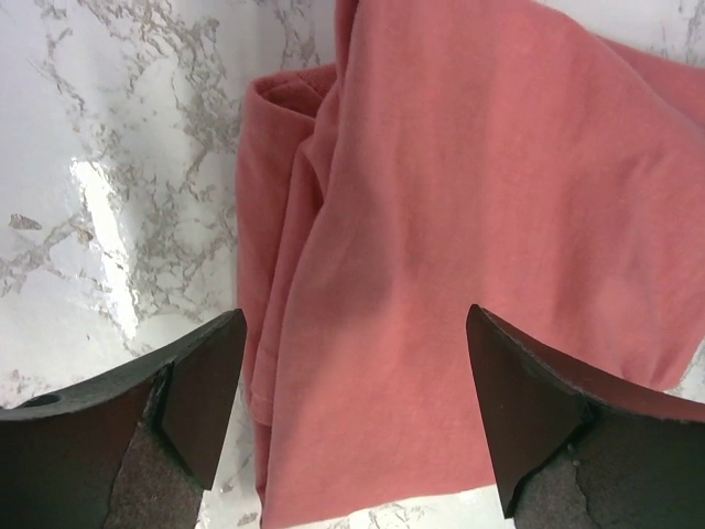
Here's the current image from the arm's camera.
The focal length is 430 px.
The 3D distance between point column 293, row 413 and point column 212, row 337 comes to 75 mm.
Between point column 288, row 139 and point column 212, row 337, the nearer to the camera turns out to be point column 212, row 337.
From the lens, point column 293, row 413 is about 176 mm away.
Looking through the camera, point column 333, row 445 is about 191 mm away.
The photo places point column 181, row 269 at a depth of 172 mm.
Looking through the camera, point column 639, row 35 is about 216 mm away.
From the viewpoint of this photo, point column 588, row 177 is 210 mm away.
